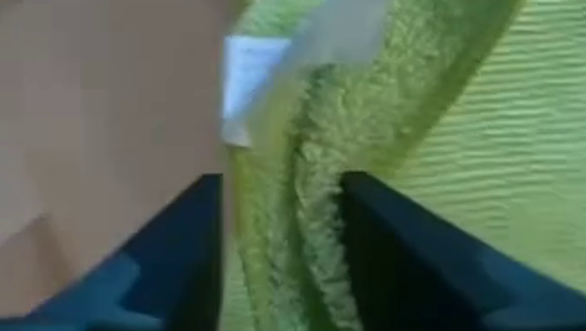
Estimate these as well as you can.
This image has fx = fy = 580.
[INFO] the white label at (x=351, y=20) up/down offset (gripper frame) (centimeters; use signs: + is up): 3
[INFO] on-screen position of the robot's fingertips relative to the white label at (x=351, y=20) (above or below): below
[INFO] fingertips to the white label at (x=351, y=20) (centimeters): 4
